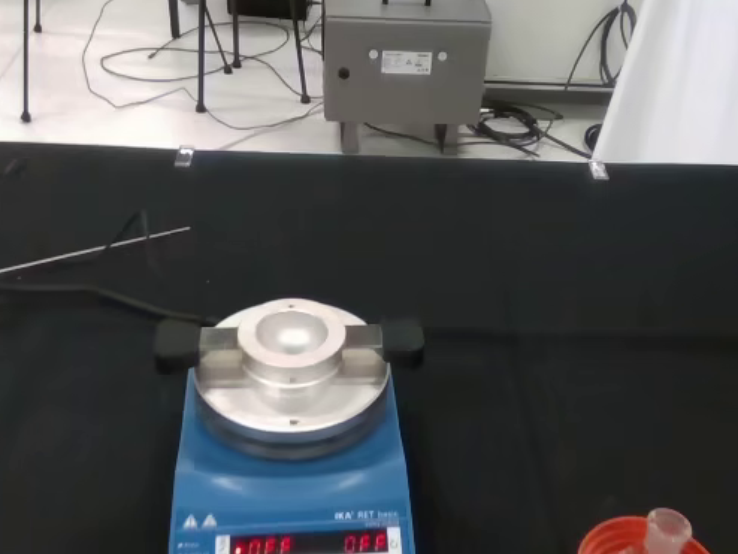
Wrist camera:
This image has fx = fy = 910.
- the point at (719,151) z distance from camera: 163.7 centimetres
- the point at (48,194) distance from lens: 99.5 centimetres
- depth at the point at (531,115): 276.6 centimetres
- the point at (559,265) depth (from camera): 94.4 centimetres
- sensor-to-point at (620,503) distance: 68.9 centimetres
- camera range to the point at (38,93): 275.9 centimetres
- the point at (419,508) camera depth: 67.3 centimetres
